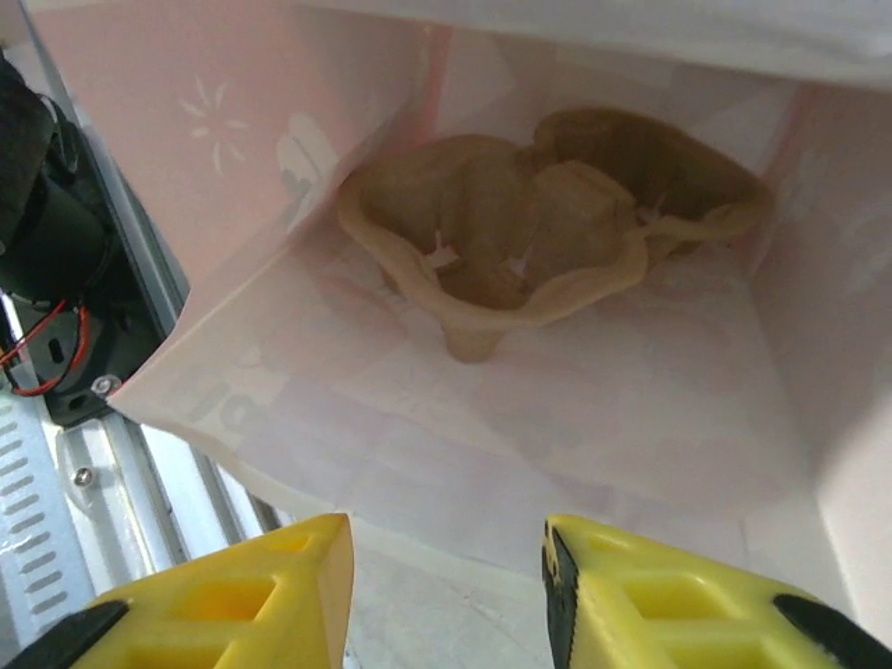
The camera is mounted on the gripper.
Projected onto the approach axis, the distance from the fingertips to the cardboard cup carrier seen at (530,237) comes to 18.2 centimetres.
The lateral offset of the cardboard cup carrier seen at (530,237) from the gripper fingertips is 4.0 centimetres right.
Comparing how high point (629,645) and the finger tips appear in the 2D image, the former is lower.
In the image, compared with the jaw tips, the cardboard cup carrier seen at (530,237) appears higher.
